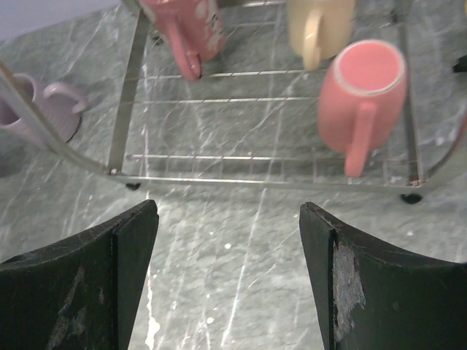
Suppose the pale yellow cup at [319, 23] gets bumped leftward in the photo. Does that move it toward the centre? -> yes
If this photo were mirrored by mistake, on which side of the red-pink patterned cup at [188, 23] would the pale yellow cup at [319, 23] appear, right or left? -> left
